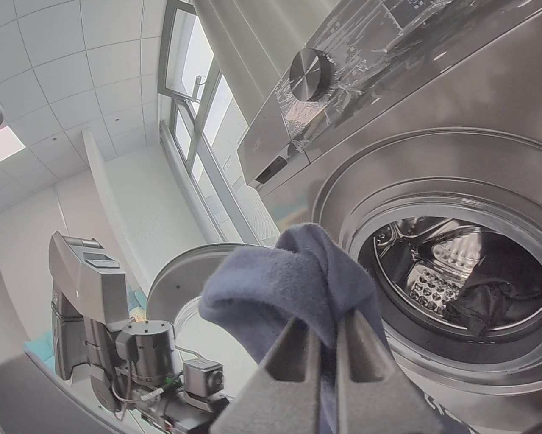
* **the point at 213,91 distance from viewpoint (m):** 1.95
* **deeper object, the point at 377,159 vs the point at 126,195:** point at 126,195
* **more distant: the point at 205,212 or the point at 198,130:** point at 205,212
* **viewer distance to the point at 490,353 (m):** 0.21
* **depth to the point at 226,138 (m):** 2.25
* **the point at 490,353–the point at 213,91 distance (m):** 2.43
